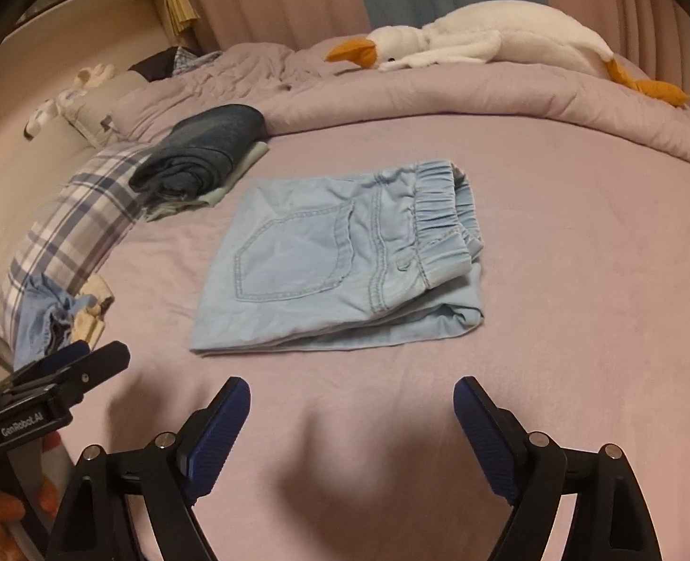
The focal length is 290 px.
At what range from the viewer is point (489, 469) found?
0.222ft

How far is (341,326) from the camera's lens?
166 millimetres

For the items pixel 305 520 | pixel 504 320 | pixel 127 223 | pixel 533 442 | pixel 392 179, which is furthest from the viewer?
pixel 127 223

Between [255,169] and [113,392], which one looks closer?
[113,392]

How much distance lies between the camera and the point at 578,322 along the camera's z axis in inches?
5.98

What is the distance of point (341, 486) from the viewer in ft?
0.424

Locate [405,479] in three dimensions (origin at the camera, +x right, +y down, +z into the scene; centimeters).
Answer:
(3.1, 10.3, 12.4)

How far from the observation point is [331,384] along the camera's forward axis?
0.171 metres

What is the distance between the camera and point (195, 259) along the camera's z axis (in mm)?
305

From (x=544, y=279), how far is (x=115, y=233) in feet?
2.139

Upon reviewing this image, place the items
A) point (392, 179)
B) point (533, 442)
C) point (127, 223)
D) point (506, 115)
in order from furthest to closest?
point (127, 223) → point (506, 115) → point (392, 179) → point (533, 442)

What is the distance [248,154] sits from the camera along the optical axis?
42.2cm

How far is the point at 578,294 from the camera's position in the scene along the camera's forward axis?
16.5 cm

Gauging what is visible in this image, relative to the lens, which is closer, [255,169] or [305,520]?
[305,520]

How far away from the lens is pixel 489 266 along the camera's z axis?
0.201m

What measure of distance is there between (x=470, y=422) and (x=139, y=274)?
413 mm

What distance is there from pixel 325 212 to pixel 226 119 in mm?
303

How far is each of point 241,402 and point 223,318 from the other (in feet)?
0.383

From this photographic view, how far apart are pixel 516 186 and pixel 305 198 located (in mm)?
210

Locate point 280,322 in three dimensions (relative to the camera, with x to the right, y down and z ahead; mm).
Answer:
(-41, 26, 178)

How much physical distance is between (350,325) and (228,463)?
12.2 cm

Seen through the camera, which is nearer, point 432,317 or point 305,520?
point 305,520

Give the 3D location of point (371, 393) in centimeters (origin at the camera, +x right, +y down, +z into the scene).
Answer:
(1.5, 6.6, 16.2)
